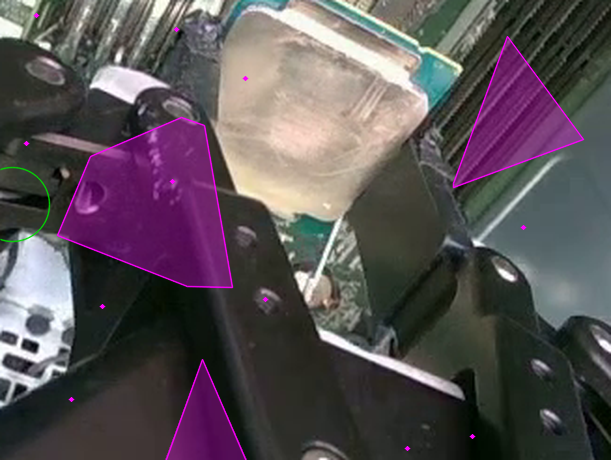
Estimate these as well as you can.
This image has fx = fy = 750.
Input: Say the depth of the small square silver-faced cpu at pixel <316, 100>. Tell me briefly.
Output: 5.6 in, roughly.
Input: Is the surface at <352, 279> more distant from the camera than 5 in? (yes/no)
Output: Yes.
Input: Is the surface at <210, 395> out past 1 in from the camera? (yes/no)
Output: Yes.
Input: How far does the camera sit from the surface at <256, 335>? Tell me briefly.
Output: Around 2.9 in.
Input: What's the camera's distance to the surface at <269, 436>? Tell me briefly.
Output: Estimated at 2.5 in.
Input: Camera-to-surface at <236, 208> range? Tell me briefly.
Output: Somewhere near 3.6 in.
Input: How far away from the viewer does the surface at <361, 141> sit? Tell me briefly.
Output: Somewhere near 5.9 in.
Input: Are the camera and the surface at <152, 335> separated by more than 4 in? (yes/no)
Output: No.
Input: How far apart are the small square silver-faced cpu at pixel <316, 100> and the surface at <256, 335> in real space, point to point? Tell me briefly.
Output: Around 3.1 in, point to point.
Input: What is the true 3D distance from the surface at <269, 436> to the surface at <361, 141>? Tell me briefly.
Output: The distance is about 3.7 in.
